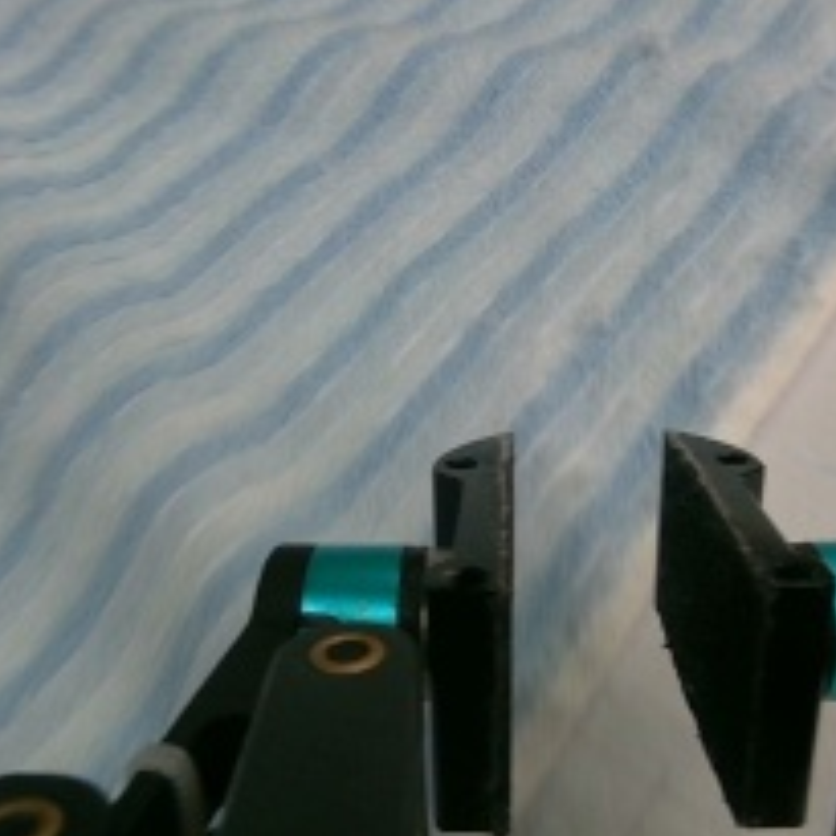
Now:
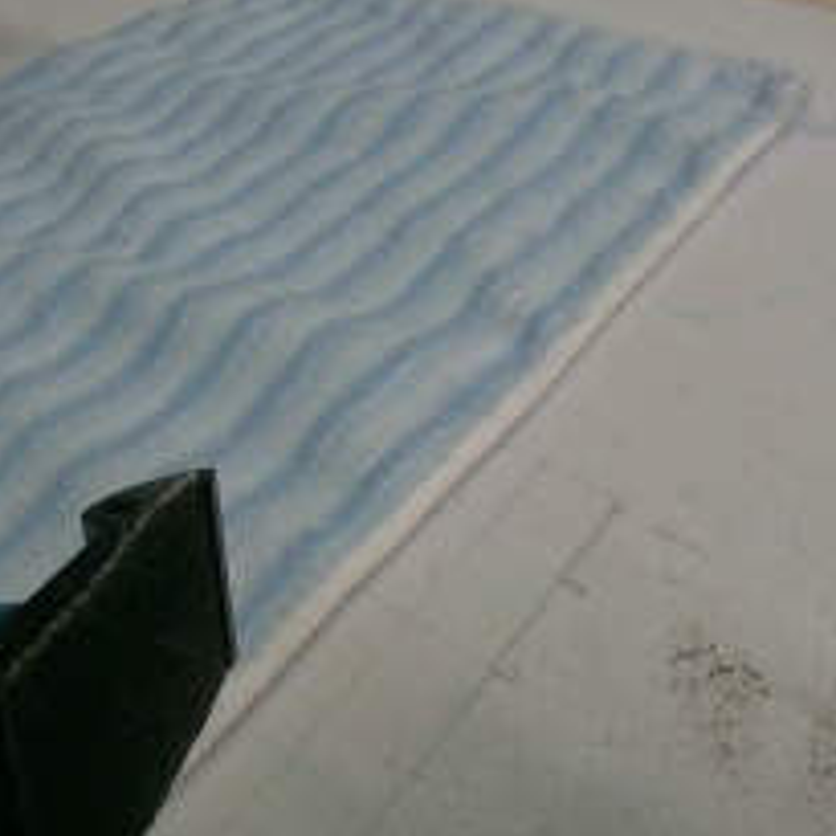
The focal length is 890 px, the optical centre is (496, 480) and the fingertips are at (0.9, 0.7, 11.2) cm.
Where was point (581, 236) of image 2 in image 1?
[672, 322]
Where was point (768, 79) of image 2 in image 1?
out of view
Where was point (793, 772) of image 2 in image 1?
out of view
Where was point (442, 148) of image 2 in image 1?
[457, 143]
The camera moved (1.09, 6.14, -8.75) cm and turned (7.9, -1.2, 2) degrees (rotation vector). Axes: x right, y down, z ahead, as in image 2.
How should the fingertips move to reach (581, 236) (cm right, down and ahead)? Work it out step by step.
Same point in image 1: (672, 322)
Lens distortion: small
Corrected for the turn = (672, 322) rotated by (-7.9, 1.2, -2) degrees = (685, 440)
Disparity in y = 440 - 236 = 204 px
Pixels from centre = 440 - 480 = -40 px
Depth = (focal length · move down - pixels from centre · move ahead) / disparity = (890 · 6.14 - (-40) · (-8.75)) / 204 = (5464.6 - 350) / 204 = 5114.6 / 204 = 25.1 cm
Right of the camera = (x - centre x) · depth / focal length = (581 - 496) · 25.1 / 890 = 2.4 cm
Down from the camera = (y - centre y) · depth / focal length = (236 - 480) · 25.1 / 890 = -6.9 cm
Offset = (right, down, depth) - fingertips = (2.4, -6.9, 25.1) - (0.9, 0.7, 11.2) = (1.5, -7.6, 13.9) cm
Would closing now pinch that exact spot? no
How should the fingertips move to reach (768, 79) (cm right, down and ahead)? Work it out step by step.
Same point in image 1: out of view, so can't triangulate
Depth ≈ 30.7 cm
Right of the camera = (x - centre x) · depth / focal length = (768 - 496) · 30.7 / 890 = 9.4 cm
Down from the camera = (y - centre y) · depth / focal length = (79 - 480) · 30.7 / 890 = -13.8 cm
Offset = (right, down, depth) - fingertips = (9.4, -13.8, 30.7) - (0.9, 0.7, 11.2) = (8.5, -14.5, 19.5) cm
Would closing now pinch that exact spot? no
